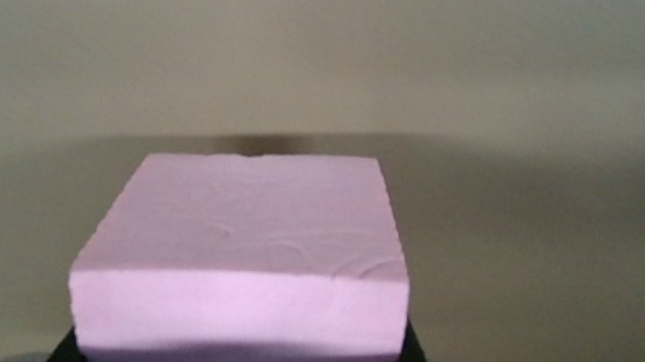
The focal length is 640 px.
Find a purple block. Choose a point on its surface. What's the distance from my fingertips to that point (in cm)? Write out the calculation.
Where the fingertips would meet: at (249, 340), depth ≈ 16.4 cm
Purple block: at (242, 281), depth ≈ 11.4 cm
Forward = object depth - fingertip depth = 11.4 - 16.4 = -5.0 cm
Right of the fingertips ≈ 0.2 cm
Down from the fingertips ≈ -3.0 cm
Total distance = √(forward² + right² + down²) = √((-5.0)² + 0.2² + (-3.0)²) = 5.8 cm
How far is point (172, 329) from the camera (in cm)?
11.6
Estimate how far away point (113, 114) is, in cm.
20.7
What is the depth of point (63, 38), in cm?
20.1
